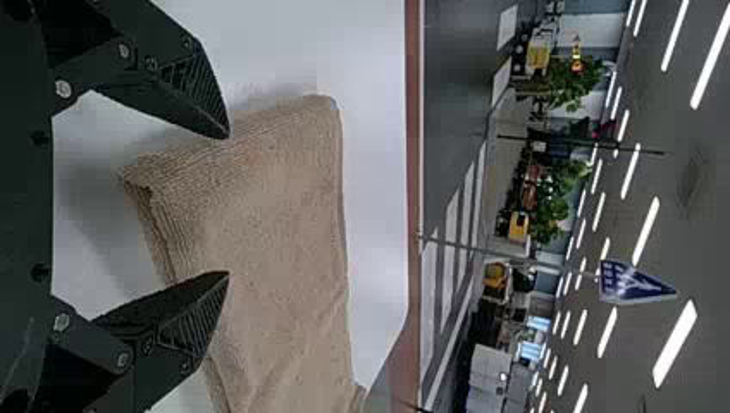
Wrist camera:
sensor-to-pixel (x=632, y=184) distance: 7.46 meters.
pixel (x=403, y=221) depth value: 0.61 meters.
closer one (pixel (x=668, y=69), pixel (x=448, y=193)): Pixel (x=448, y=193).
